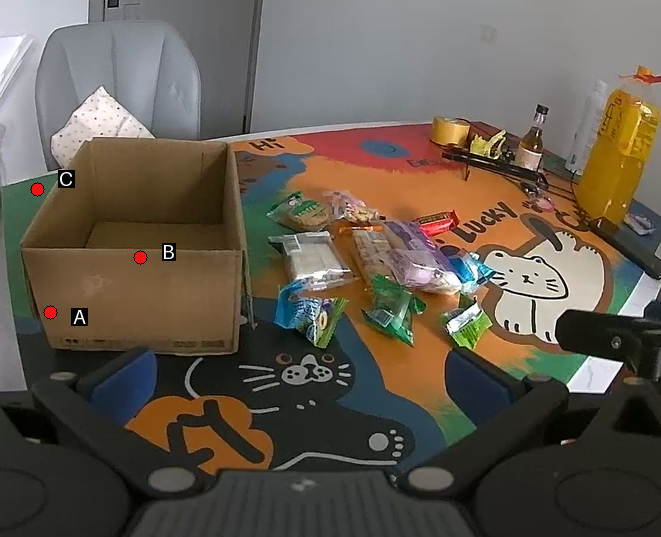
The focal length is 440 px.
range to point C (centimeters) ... 49
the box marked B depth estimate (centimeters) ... 26
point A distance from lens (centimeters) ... 27
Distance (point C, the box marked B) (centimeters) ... 36
